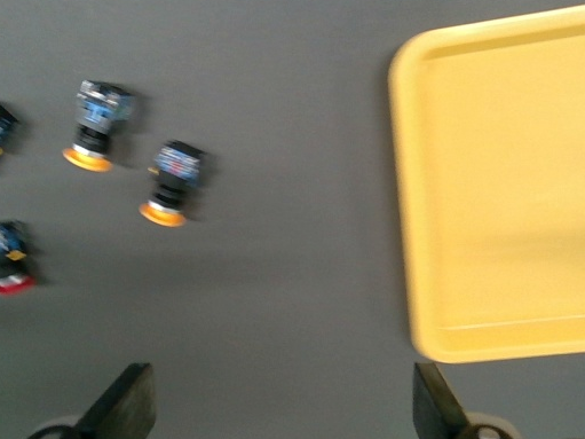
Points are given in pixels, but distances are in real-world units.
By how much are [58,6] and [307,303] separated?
377 millimetres

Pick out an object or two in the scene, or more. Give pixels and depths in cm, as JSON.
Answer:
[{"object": "yellow buttons", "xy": [99, 123], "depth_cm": 40.4}, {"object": "yellow tray", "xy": [542, 175], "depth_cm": 41.2}]

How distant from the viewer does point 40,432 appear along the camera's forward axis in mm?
107

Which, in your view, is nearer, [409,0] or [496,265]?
[409,0]

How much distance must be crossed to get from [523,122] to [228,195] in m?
0.29

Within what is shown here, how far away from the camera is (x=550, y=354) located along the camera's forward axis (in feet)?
1.50

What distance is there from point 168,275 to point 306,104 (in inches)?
9.54

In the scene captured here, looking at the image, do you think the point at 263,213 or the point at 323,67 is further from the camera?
the point at 263,213

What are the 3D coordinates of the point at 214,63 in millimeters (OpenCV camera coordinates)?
(-71, -143, 410)

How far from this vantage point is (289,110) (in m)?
0.42

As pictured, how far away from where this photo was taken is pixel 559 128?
394mm

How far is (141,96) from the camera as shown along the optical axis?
1.408 ft

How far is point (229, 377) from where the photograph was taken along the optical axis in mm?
544

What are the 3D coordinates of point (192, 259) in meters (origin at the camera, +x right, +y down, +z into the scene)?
(-0.109, 0.044, 0.488)

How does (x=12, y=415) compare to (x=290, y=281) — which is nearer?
(x=290, y=281)

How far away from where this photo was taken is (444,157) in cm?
41.4

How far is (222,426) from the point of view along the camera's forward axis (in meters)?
0.57

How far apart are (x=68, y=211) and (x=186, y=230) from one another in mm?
130
